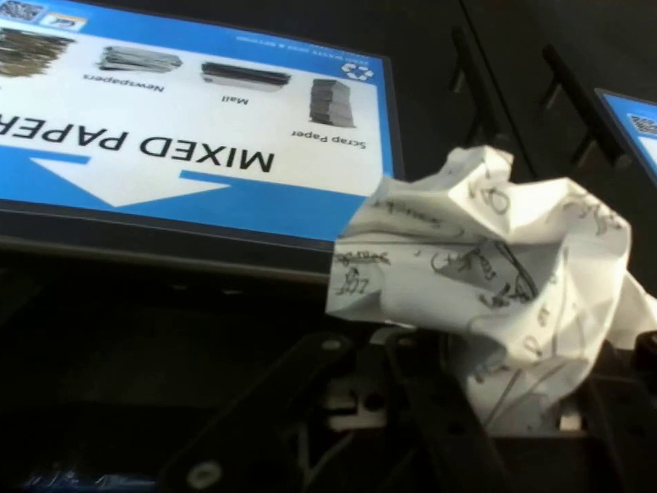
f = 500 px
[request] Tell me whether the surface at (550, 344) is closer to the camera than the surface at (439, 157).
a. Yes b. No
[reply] a
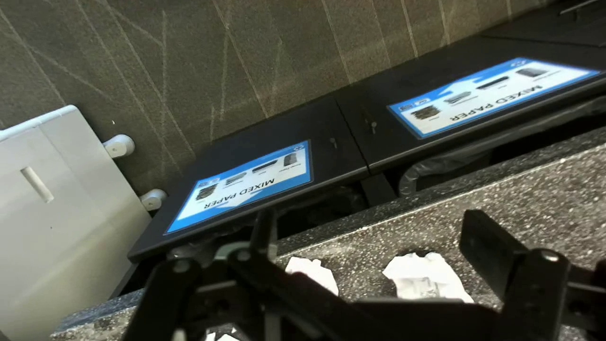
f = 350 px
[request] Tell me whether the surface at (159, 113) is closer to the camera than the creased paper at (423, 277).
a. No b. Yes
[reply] a
